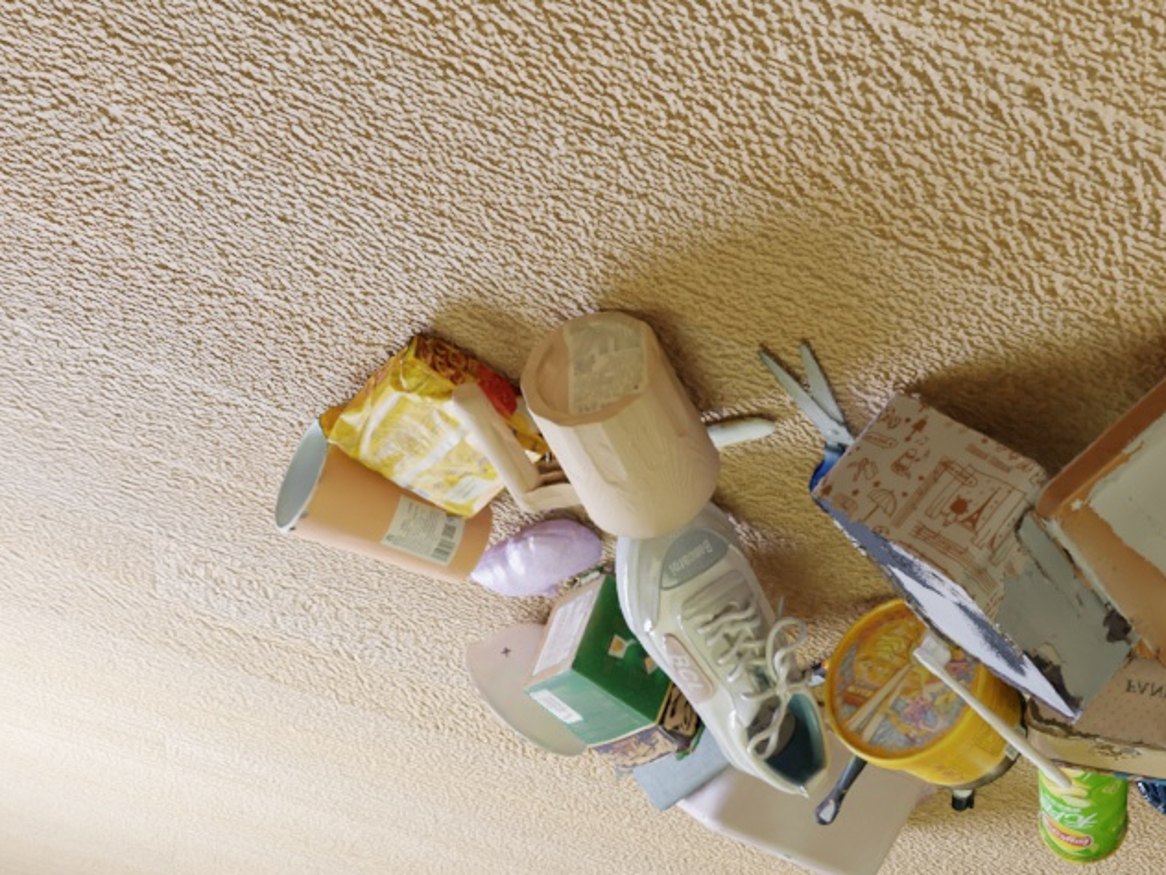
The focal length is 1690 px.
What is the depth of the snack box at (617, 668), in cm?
120.6
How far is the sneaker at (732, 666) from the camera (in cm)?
109.6
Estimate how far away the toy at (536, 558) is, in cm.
115.9
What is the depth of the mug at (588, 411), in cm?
94.1
